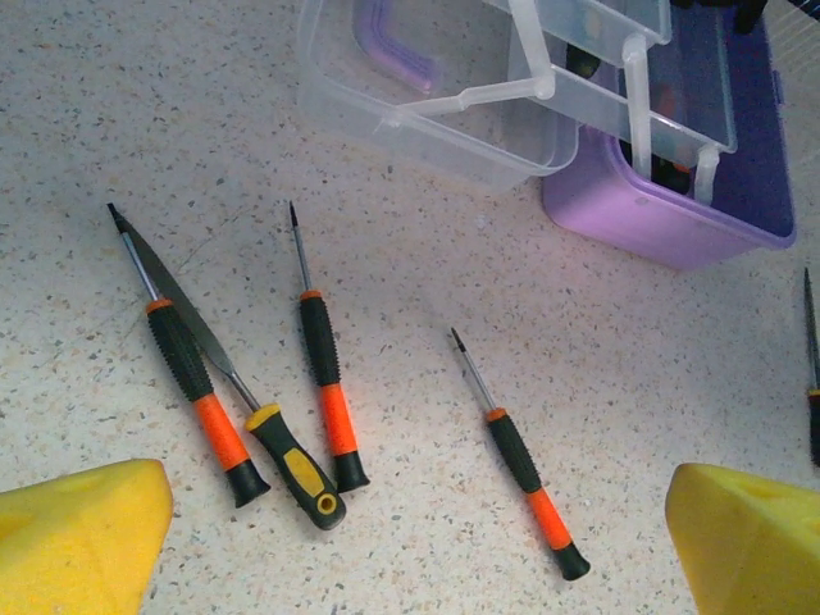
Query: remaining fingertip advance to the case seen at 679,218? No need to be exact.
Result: ~22 centimetres.
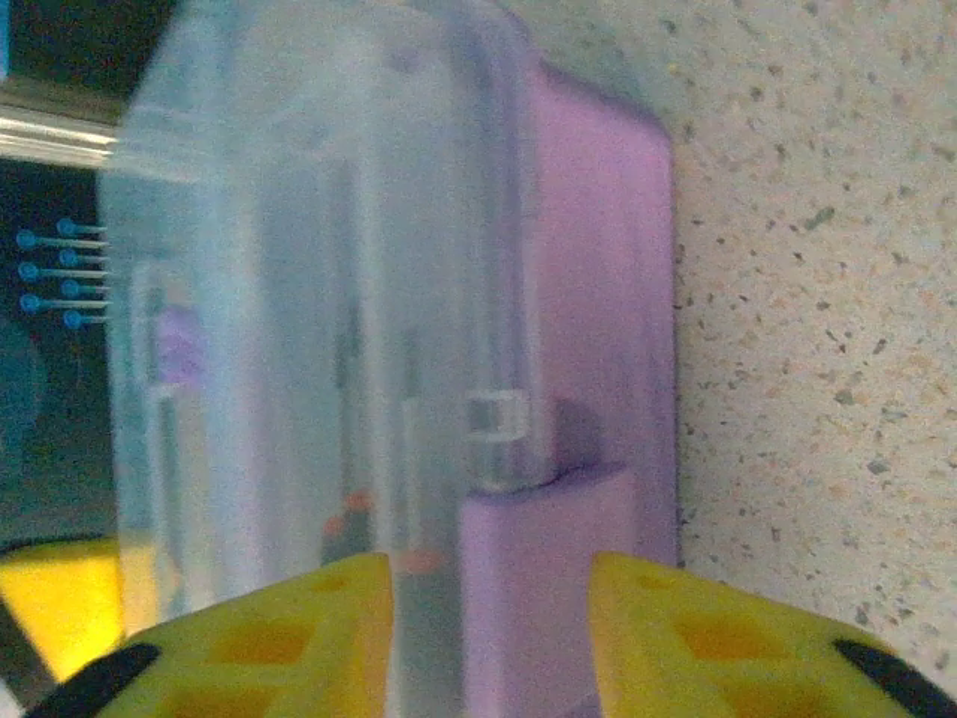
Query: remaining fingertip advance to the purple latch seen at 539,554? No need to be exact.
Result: ~2 centimetres.
